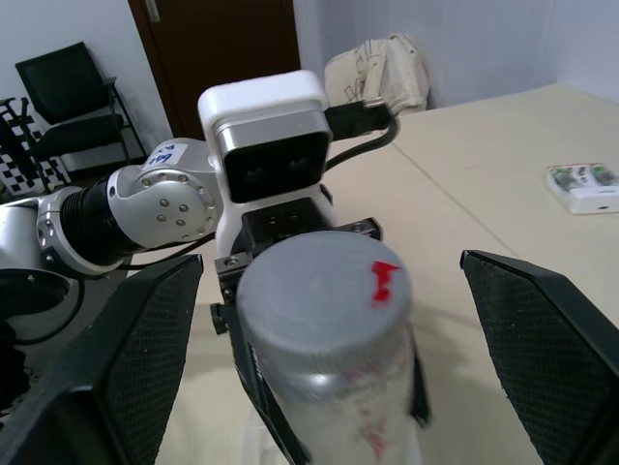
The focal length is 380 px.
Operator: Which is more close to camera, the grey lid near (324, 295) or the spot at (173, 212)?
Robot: It looks like the grey lid near (324, 295) is nearer.
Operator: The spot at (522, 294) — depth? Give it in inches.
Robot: 3.0 in.
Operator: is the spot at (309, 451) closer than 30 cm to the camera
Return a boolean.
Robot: True
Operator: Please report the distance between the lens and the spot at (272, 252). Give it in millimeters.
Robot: That's 112 mm.
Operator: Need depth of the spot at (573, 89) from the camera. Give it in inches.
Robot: 27.8 in from the camera.
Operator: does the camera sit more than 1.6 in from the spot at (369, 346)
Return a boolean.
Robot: True
